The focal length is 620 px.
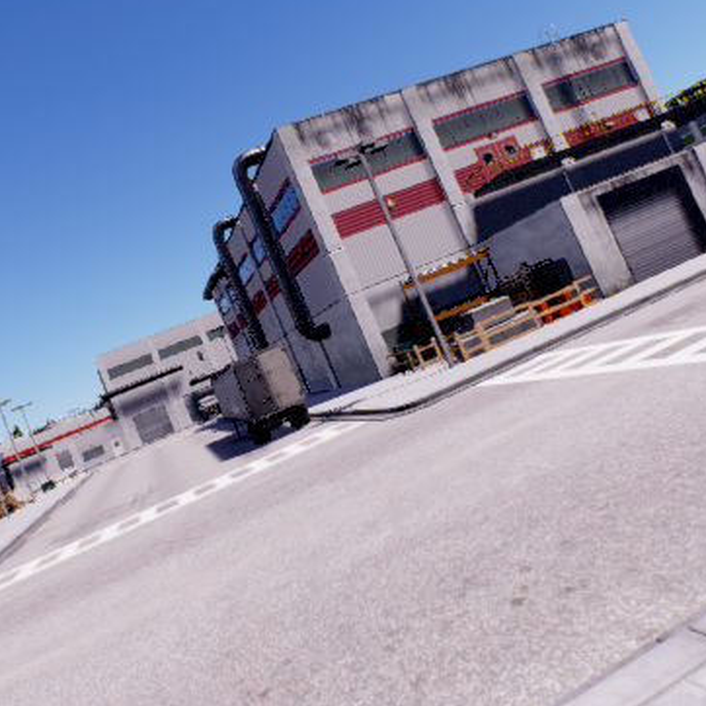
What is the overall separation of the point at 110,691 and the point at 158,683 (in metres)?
0.84

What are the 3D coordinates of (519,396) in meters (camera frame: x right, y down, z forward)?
(4.04, 1.05, 16.26)

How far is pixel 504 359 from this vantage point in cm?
2207

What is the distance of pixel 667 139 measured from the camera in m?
41.6

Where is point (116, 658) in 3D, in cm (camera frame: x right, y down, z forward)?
(-344, 437, 887)

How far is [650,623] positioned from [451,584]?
2354mm

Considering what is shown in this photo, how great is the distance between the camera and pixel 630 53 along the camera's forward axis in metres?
41.5

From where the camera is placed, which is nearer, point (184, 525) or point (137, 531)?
point (184, 525)

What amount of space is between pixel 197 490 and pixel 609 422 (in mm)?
15497

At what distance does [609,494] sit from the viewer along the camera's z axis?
8114 millimetres

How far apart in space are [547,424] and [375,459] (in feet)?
14.9

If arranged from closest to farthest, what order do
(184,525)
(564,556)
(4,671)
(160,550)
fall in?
(564,556) < (4,671) < (160,550) < (184,525)

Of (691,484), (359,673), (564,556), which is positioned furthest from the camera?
(691,484)

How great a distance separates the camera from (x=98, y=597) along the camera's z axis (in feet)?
41.5

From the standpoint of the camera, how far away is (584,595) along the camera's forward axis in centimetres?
605

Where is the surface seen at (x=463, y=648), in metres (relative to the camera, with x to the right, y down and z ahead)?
(0.94, 2.63, 5.90)

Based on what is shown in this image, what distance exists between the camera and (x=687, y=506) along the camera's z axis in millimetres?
7053

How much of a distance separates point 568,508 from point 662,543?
67.5 inches

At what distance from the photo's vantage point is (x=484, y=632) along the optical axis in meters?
6.03

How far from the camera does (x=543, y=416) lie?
1332 cm

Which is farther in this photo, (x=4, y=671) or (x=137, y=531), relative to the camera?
(x=137, y=531)

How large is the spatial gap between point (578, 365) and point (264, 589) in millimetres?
11186

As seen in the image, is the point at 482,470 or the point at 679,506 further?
the point at 482,470
